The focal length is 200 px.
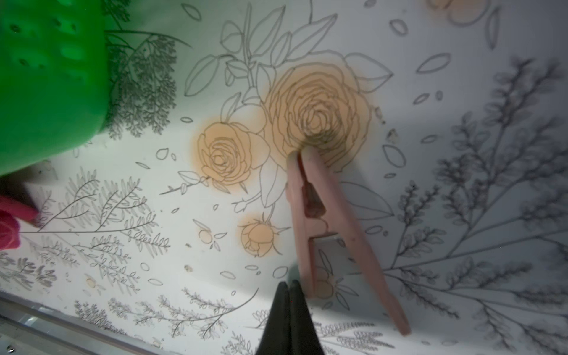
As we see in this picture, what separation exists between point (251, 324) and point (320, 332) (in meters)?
0.040

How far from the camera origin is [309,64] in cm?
6.9

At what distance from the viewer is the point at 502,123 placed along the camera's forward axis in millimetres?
61

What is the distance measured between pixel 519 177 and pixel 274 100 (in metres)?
0.085

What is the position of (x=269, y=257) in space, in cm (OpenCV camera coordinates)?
(-0.8, 3.6, 9.8)

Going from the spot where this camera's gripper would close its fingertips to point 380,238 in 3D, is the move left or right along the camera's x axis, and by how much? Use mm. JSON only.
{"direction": "right", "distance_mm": 37}

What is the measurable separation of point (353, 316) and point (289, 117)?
9.1cm

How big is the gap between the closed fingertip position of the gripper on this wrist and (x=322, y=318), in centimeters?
2.3

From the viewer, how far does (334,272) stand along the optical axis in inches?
3.57

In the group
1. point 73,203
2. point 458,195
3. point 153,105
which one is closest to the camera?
point 458,195

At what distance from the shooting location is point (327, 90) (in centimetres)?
7.0

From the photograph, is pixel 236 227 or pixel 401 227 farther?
pixel 236 227

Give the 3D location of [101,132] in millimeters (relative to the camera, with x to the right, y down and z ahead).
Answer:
(-96, -22, 102)

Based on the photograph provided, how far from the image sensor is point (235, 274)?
0.350 ft

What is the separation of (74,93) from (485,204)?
0.492ft

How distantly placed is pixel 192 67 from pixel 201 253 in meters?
0.086

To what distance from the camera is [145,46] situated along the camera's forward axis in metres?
0.083

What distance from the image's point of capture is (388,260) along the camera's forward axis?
0.271 ft

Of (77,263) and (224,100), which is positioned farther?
(77,263)

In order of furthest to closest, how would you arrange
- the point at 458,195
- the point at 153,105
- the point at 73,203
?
the point at 73,203 > the point at 153,105 > the point at 458,195

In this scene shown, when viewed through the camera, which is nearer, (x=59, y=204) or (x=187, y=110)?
(x=187, y=110)

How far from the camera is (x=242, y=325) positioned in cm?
11.7

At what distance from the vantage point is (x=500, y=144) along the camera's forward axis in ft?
0.204

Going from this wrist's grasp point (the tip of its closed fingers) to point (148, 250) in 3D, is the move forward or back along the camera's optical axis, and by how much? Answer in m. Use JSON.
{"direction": "forward", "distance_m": 0.024}

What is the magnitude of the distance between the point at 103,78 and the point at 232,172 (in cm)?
6.3

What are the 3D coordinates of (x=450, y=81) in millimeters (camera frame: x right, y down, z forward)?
(50, -28, 61)

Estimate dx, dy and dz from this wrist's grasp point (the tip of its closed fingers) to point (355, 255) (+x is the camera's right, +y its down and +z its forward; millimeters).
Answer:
(28, -21, -13)
